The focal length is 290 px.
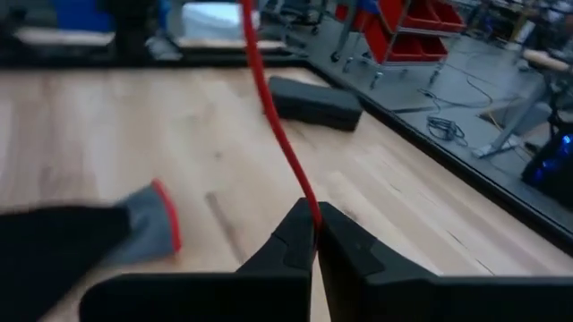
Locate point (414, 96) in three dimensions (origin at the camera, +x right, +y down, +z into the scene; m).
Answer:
(1.327, -0.693, 3.010)

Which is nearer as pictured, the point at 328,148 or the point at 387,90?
the point at 328,148

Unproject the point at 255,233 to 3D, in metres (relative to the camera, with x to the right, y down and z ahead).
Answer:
(-0.031, 0.067, 0.274)

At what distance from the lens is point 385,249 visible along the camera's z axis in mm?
69

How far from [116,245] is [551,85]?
2676 mm

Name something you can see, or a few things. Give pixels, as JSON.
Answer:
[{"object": "thin red cord", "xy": [272, 116]}]

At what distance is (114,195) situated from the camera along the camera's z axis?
0.274 meters

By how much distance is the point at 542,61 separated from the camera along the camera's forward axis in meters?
1.773

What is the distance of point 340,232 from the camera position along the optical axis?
79 mm

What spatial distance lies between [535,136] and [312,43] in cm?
256.5

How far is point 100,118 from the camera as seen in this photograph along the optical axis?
1.201 ft

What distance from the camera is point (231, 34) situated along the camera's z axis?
152.8 centimetres

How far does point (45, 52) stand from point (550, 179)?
103.94 inches

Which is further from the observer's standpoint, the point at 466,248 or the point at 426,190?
the point at 426,190

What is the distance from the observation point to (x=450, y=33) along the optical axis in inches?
124.22

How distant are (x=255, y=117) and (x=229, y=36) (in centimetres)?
126.5

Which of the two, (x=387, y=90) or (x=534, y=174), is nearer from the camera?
(x=534, y=174)

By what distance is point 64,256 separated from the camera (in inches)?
8.06
